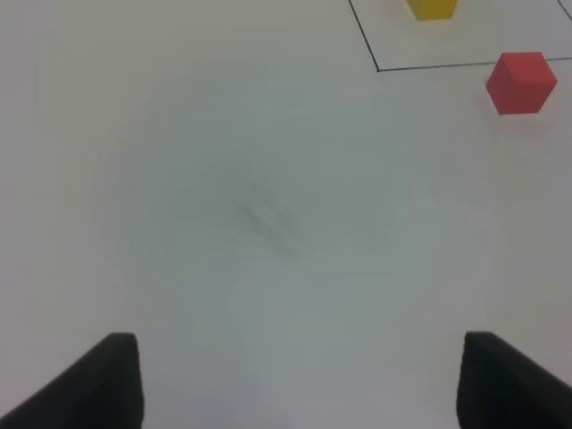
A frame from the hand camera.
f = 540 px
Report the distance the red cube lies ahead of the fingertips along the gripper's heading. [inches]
Roughly 13.3 inches.
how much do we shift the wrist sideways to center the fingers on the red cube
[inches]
It's 7.1 inches right.
